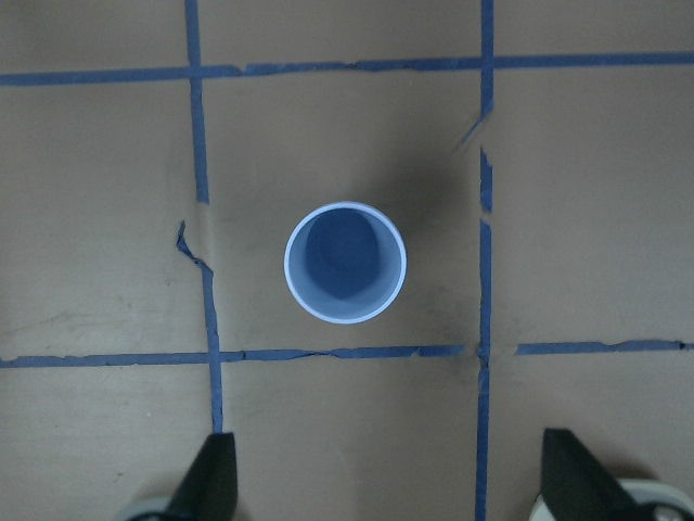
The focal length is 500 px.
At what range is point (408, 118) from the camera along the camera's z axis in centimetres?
40.8

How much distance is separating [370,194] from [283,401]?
0.645 ft

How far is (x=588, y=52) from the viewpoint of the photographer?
40.0 cm

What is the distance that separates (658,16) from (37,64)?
0.499 meters

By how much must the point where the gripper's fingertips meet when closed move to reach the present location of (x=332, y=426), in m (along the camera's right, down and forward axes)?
(-0.030, 0.091, 0.288)

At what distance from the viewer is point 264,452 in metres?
0.451

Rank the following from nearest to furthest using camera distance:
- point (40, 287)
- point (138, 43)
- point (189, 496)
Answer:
point (189, 496) < point (138, 43) < point (40, 287)

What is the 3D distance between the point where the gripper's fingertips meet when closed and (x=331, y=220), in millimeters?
276

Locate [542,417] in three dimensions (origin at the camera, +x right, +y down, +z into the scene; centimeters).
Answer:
(16.8, 14.3, 44.6)

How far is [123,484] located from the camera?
45.6 centimetres

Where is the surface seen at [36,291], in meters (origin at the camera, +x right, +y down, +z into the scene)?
(-0.273, 0.029, 0.429)

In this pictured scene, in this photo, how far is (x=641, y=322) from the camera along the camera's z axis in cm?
43.3

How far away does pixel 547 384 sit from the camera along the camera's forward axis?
1.449ft

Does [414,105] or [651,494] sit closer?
[414,105]

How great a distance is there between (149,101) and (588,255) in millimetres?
386

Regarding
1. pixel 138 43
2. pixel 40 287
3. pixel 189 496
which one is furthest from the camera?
pixel 40 287

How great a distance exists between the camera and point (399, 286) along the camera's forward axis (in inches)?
12.87

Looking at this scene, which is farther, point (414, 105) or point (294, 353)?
point (294, 353)

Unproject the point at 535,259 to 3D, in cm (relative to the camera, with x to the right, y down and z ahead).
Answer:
(15.4, 0.2, 42.6)

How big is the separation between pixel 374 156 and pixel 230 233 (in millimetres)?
137

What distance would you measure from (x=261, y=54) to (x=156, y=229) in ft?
0.550

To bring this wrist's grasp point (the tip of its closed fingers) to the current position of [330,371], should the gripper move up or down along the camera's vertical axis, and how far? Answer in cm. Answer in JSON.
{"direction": "down", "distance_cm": 4.1}

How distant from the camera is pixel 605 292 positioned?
43.0cm

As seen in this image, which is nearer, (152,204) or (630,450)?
(152,204)

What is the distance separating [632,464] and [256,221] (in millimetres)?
400

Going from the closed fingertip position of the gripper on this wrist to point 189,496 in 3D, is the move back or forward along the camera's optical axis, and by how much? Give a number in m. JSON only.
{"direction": "back", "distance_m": 0.049}

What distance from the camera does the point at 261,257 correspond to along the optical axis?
42.6cm
